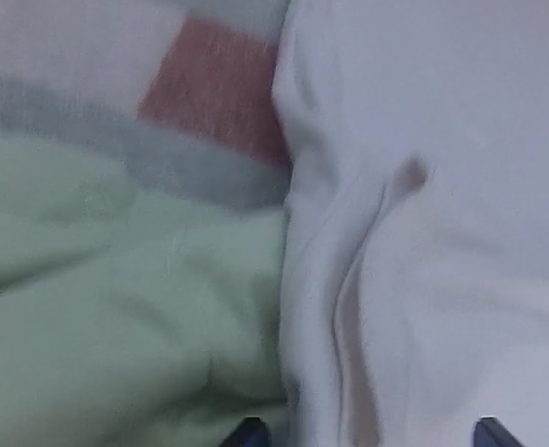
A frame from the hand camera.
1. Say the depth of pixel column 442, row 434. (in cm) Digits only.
14.8
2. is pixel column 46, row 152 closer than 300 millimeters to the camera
yep
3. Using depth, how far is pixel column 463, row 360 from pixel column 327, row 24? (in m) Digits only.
0.192
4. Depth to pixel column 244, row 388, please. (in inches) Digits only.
5.8
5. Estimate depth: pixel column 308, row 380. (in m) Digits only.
0.136
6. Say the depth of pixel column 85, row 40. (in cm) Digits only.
23.1
